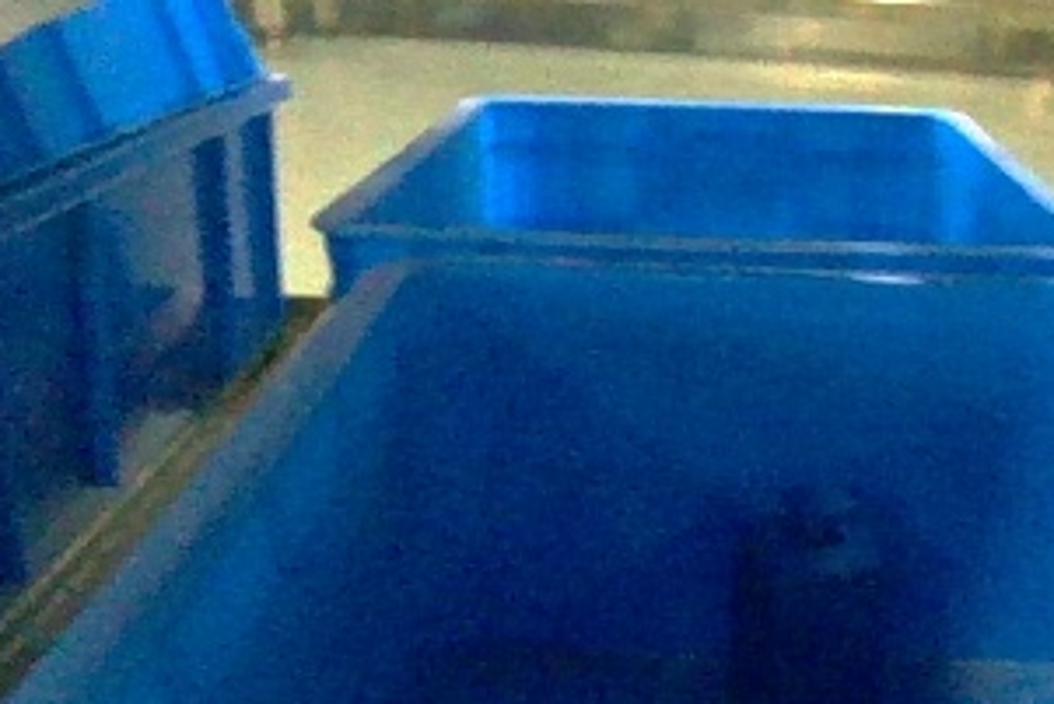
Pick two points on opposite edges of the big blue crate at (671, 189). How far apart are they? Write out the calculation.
Actual span ≈ 33.4 cm
Edge pixels: (340, 197), (1033, 182)
Span in pixels = √((1033 - 340)² + (197 - 182)²) = 693 px
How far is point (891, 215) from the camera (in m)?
0.94
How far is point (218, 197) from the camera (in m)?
0.81
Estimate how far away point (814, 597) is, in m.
0.49
